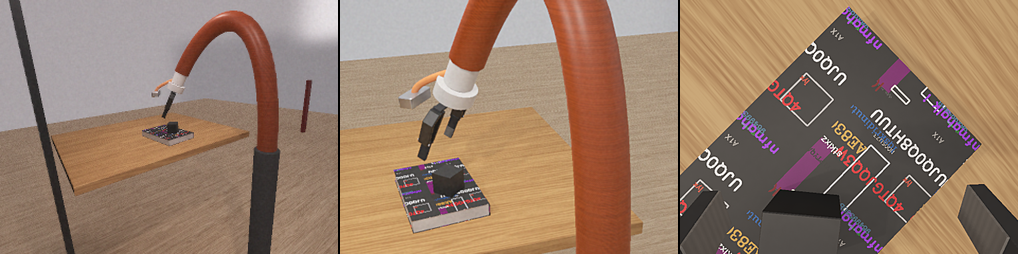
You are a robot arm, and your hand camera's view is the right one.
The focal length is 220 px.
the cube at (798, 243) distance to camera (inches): 5.0
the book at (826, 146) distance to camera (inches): 6.9
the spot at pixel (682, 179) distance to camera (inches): 6.6
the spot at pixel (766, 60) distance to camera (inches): 7.8
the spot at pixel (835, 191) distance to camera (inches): 6.9
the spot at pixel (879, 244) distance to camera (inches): 7.0
